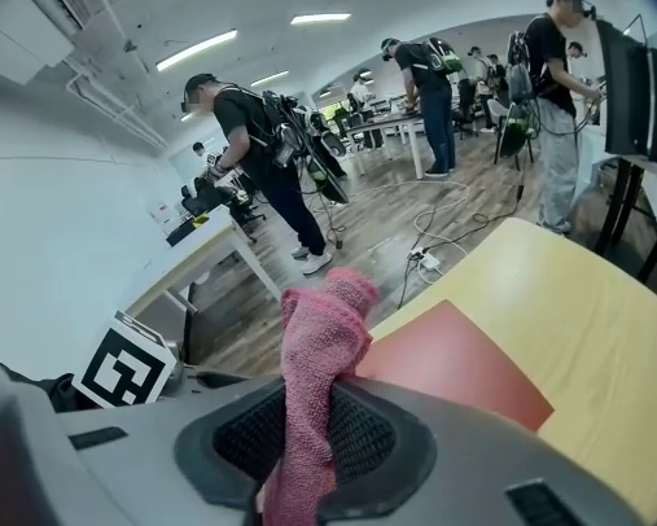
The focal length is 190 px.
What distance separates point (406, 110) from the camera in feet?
6.292

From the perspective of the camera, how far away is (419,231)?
60.13 inches

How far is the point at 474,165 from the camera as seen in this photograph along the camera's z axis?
2060 mm

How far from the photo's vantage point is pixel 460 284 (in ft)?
0.973

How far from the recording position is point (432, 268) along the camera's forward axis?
119.0 centimetres

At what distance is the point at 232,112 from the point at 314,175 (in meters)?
0.603

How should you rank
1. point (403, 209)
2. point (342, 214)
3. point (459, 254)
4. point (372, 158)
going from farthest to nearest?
point (372, 158) → point (342, 214) → point (403, 209) → point (459, 254)

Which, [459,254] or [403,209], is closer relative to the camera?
[459,254]

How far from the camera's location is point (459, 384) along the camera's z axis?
0.156m

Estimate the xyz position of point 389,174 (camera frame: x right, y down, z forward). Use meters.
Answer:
(0.888, -1.279, 2.662)

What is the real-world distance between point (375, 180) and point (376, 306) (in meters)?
2.108

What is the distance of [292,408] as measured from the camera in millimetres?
79

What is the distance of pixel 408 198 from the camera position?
1965 mm

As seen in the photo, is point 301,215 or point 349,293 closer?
point 349,293

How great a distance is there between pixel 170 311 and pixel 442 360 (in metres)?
2.078

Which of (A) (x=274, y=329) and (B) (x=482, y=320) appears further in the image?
(A) (x=274, y=329)

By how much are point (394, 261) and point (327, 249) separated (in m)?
0.657

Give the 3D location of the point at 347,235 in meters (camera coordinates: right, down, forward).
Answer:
(0.187, -0.267, 1.861)

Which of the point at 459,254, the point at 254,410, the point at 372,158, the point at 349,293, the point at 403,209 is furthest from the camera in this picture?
the point at 372,158

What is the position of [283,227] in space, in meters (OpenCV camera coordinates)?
(-0.613, -0.491, 2.591)

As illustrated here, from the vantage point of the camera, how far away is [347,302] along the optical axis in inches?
3.97

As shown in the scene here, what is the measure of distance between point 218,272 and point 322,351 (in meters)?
2.670

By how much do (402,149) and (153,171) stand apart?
5409 mm
